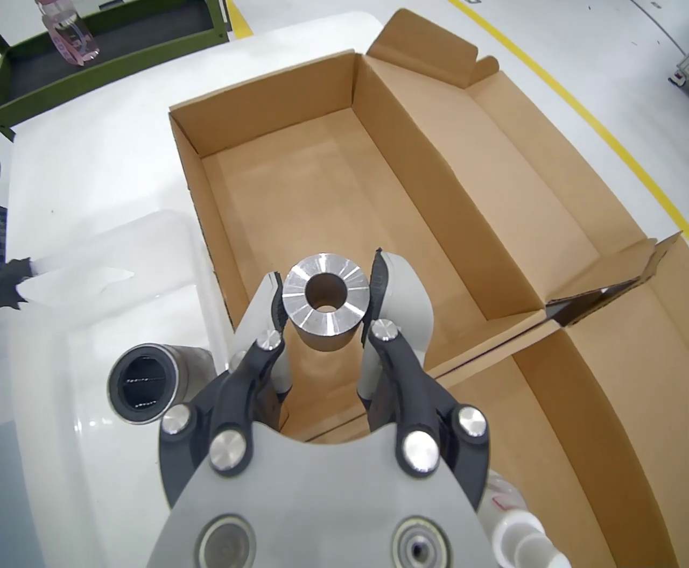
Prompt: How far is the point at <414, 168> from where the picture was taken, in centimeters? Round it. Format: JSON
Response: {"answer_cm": 26}

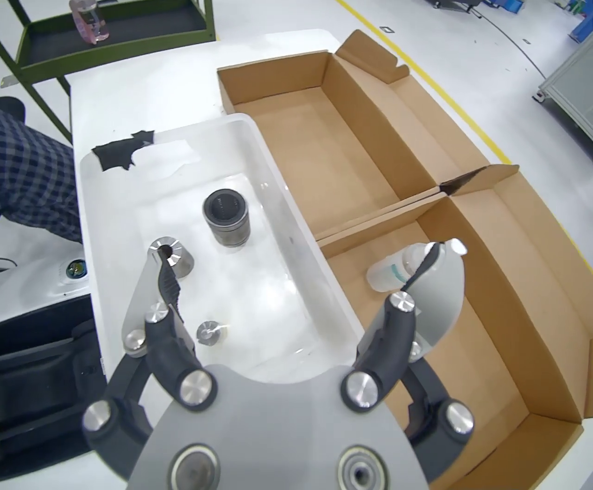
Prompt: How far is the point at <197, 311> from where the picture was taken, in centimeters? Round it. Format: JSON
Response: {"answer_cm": 27}

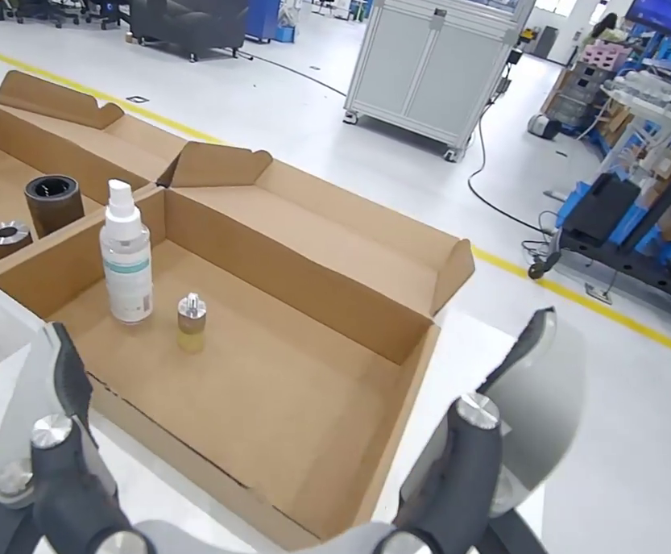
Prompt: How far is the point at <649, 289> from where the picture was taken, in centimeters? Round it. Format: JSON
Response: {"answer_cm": 212}

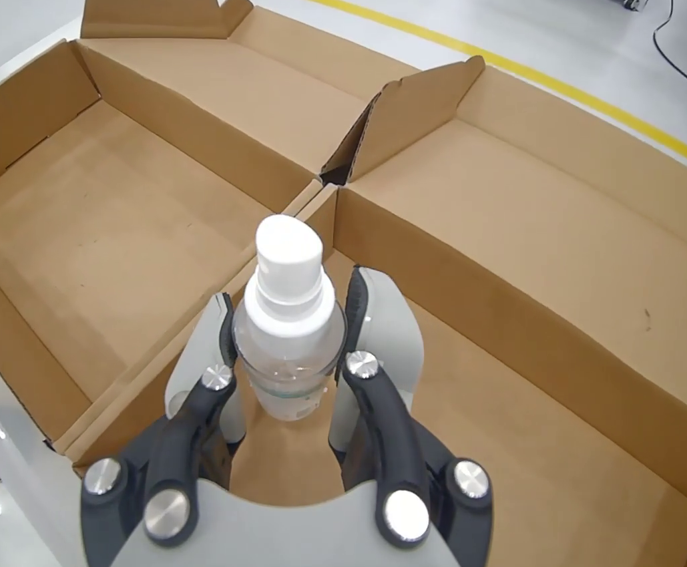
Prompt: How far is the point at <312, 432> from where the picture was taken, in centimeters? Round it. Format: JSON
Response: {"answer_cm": 20}

